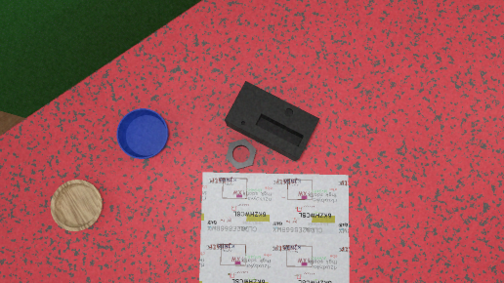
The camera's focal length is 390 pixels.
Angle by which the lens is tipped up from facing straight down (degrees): 6
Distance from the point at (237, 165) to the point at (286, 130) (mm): 84
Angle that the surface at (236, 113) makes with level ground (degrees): 0
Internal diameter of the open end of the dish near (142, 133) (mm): 68
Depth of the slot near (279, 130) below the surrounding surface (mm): 31
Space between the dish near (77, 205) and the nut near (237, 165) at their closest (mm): 183
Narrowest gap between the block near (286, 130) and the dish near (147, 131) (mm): 82
